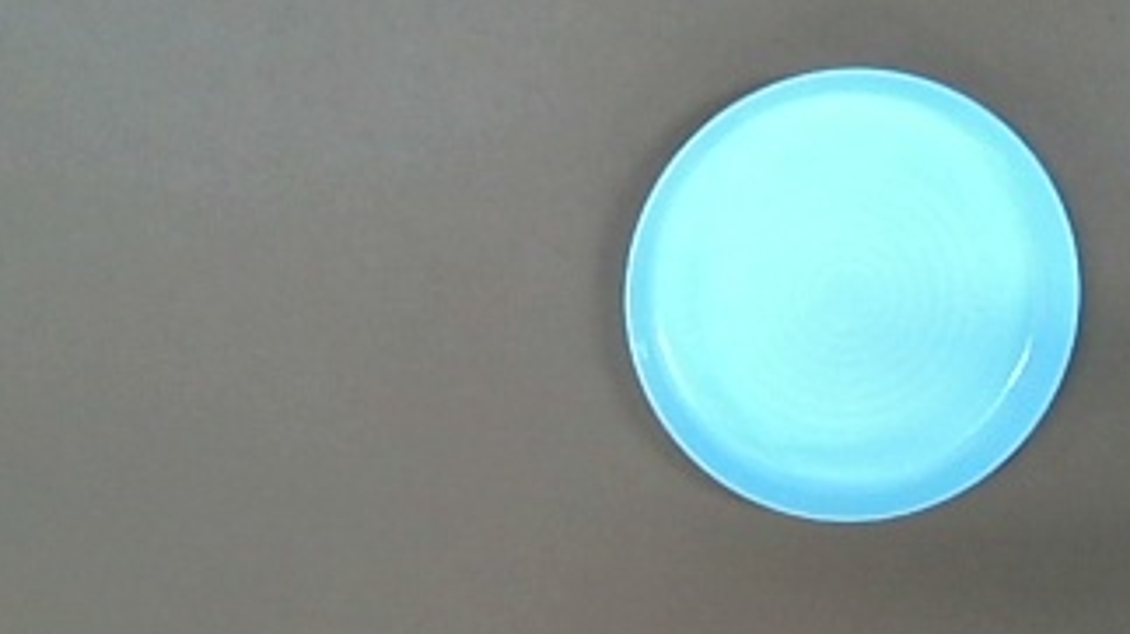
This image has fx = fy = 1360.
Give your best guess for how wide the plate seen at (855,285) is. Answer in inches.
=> 7.3 inches.
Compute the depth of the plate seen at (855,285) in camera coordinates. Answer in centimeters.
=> 56.7 centimeters.
